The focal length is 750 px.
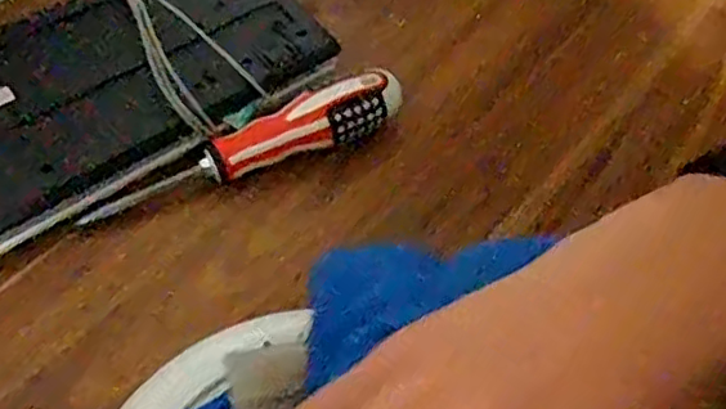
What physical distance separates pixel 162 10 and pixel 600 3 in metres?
0.269

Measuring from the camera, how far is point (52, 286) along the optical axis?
14.74 inches

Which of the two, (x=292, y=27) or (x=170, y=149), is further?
(x=292, y=27)

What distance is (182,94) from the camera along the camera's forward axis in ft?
1.312

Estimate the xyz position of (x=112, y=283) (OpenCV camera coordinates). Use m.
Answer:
(-0.127, 0.040, 0.379)

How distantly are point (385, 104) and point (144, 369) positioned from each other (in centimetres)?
19.0

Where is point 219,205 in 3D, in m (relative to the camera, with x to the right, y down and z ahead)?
(-0.076, 0.000, 0.395)

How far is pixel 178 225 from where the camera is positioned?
39.0 centimetres

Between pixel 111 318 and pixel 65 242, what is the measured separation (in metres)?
0.050

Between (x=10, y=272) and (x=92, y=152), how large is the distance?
73 millimetres

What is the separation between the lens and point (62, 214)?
1.272 feet

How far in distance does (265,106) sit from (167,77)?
0.179 feet

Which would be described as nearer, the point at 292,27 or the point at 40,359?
the point at 40,359

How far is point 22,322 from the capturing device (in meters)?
0.365

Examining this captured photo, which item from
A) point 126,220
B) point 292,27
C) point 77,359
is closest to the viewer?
point 77,359

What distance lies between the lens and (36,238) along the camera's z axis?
1.254 feet

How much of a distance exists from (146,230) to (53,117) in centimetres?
8.2

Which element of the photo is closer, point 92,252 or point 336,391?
point 336,391

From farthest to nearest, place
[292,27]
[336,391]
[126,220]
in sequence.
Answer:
[292,27] → [126,220] → [336,391]

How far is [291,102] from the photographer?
40.6 cm

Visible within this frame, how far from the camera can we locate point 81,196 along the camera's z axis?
1.284 feet

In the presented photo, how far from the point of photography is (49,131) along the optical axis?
39.6cm

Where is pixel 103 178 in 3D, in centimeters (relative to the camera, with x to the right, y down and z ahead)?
(-13.8, -1.4, 39.6)
